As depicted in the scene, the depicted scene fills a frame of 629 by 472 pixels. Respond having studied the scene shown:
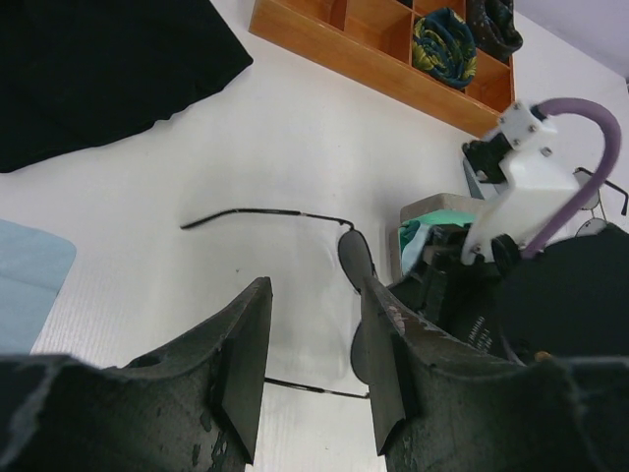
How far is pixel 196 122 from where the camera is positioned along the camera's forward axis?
34.5 cm

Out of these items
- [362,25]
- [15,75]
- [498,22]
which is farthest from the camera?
[498,22]

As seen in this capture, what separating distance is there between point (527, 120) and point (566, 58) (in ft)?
2.258

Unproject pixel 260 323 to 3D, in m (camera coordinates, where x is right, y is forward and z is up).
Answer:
(-0.018, 0.117, -0.027)

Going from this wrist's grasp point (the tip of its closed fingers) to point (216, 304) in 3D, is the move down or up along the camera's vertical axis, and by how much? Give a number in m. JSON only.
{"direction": "down", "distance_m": 0.038}

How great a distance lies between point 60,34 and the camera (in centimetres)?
27.4

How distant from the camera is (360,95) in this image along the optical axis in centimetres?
44.4

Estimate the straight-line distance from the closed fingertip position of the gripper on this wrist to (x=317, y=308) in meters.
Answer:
0.212

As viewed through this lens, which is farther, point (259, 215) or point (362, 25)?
point (362, 25)

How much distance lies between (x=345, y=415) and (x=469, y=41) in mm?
437

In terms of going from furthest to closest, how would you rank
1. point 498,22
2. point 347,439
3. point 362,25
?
point 498,22, point 362,25, point 347,439

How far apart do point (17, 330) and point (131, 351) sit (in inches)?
2.83

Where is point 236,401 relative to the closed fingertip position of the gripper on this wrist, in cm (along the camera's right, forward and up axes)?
(-1.6, -6.5, -1.8)

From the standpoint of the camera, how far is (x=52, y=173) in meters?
0.284

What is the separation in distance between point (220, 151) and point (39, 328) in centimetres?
19.5

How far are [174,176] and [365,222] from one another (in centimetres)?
19.1

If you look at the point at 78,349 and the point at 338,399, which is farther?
the point at 338,399

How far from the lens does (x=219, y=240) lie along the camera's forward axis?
0.330 m

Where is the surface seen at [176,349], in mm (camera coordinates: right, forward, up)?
(-30, 80, -24)

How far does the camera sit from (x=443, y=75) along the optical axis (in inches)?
17.92

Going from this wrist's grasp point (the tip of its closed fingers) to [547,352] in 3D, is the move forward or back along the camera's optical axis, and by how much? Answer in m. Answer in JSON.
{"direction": "back", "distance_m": 0.033}

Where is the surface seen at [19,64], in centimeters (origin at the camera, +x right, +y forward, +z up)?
(-20.9, 26.3, 11.8)

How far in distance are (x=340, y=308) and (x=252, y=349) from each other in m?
0.270

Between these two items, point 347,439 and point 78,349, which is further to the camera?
point 347,439

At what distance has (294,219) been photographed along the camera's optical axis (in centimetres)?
36.7

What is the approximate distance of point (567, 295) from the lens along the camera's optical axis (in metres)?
0.121

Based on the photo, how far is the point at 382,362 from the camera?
9.5 cm
